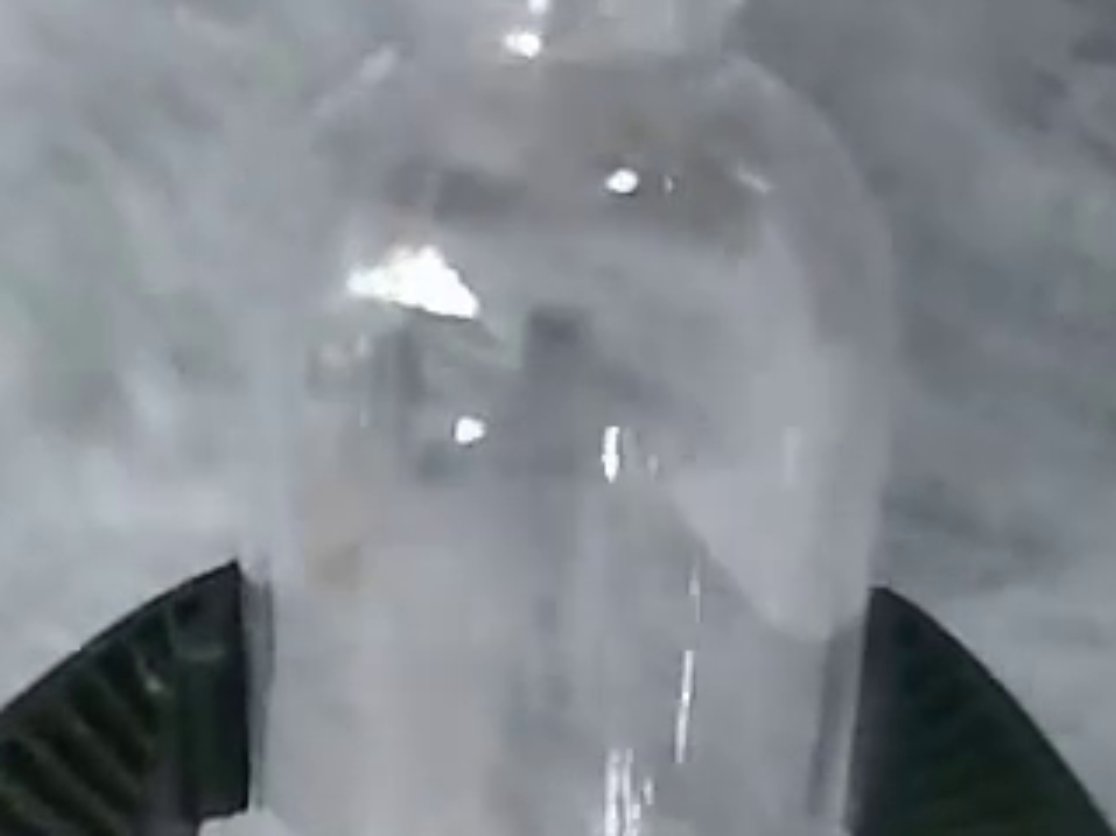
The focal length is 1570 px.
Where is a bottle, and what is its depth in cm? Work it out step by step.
Location: (582, 334)
Endpoints: (275, 479), (876, 515)
Span in the image = √((876 - 275)² + (515 - 479)²) = 602 px
Actual span ≈ 4.9 cm
Depth = focal length × actual span / span in the image = 1570 × 4.9 / 602 = 12.8 cm
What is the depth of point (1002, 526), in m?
0.13
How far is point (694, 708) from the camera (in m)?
0.13
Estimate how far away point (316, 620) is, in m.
0.13
